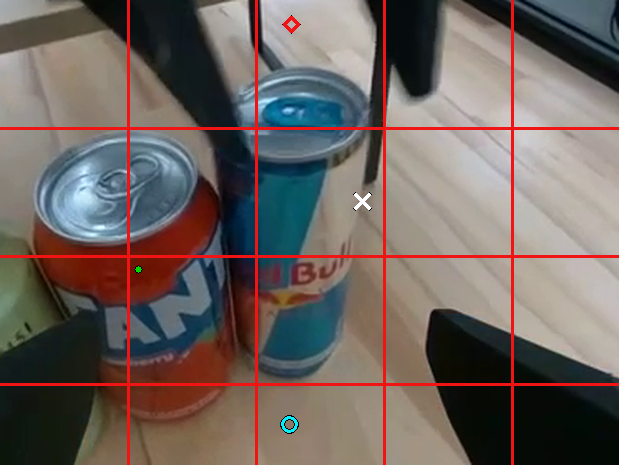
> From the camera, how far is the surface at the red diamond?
49.1 cm
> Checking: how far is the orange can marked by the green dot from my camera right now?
16.0 cm
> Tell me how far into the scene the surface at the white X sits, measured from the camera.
33.8 cm
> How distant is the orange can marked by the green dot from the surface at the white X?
19.9 cm
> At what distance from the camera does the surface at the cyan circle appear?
24.2 cm
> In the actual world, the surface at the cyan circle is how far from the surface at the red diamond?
37.1 cm
